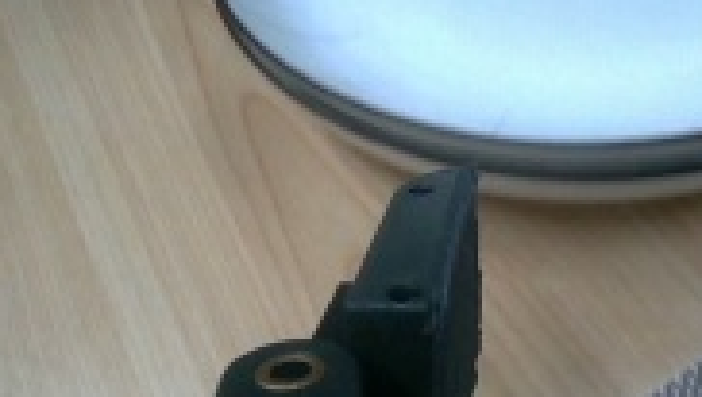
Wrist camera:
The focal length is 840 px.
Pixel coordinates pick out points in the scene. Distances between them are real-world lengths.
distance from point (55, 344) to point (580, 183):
11.1 centimeters.
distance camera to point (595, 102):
17.6 centimeters.
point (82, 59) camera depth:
23.9 centimeters.
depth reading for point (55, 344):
18.3 centimeters.
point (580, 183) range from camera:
13.9 centimeters.
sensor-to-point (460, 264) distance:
8.6 centimeters.
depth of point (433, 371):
7.4 centimeters.
